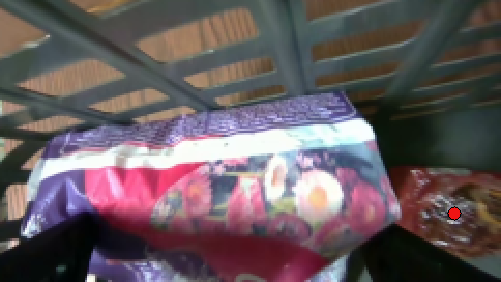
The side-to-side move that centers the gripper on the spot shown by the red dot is 11.3 centimeters to the right.
